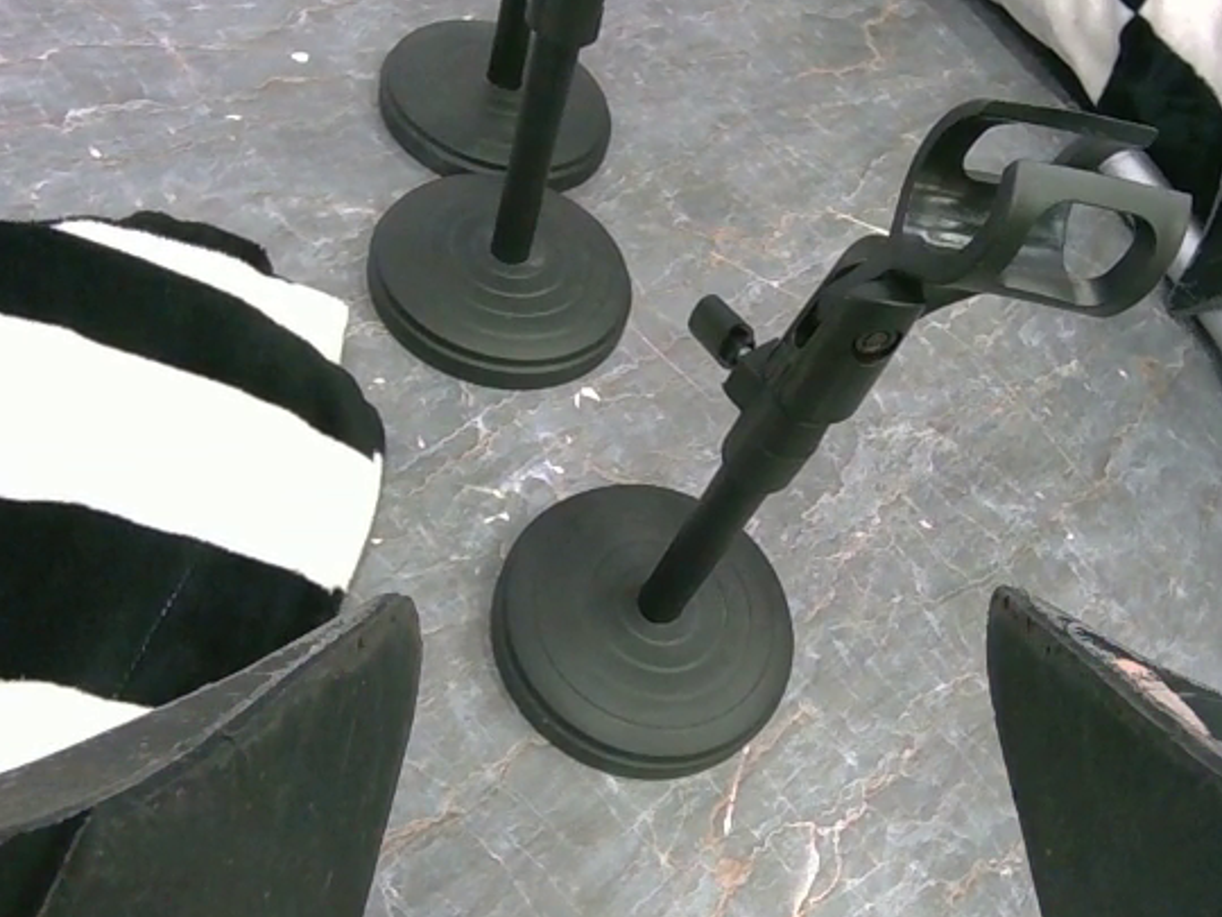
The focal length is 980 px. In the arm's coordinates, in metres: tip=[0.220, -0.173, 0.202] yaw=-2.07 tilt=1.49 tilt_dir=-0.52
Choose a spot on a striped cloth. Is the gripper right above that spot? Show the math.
Striped cloth: pixel (59, 431)
Going straight down, the gripper lands at: (510, 893)
Error right in the picture ≈ -0.155 m
Error up in the picture ≈ 0.113 m
Picture right, in the arm's axes = (cos(yaw), sin(yaw)) = (cos(-2.07), sin(-2.07)) = (-0.479, -0.878)
Picture up, in the arm's axes = (-sin(yaw), cos(yaw)) = (0.878, -0.479)
Move = error right × picture right + error up × picture up = -0.155 × (-0.479, -0.878) + 0.113 × (0.878, -0.479) = (0.173, 0.082) m
Goal = tip + move = (0.220, -0.173) + (0.173, 0.082) = (0.393, -0.091) m
Distance to move = √(0.173² + 0.082²) = 0.191 m
Lined up (within 0.02 m)? 0.191 ≥ 0.02, so no
